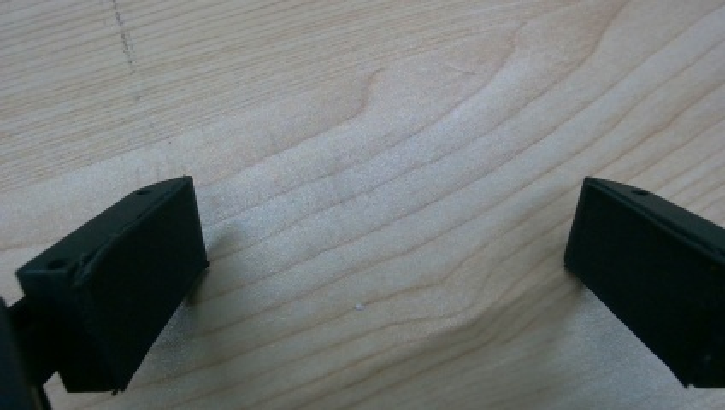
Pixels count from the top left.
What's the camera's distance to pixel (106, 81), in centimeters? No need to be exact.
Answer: Approx. 12 centimeters
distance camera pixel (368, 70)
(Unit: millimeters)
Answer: Approx. 126 millimeters
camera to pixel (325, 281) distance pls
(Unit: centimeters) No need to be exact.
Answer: Approx. 10 centimeters
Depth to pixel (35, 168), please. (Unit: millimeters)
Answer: Approx. 111 millimeters
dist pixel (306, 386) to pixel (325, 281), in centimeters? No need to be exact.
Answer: Approx. 3 centimeters
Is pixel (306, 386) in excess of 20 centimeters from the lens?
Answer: No
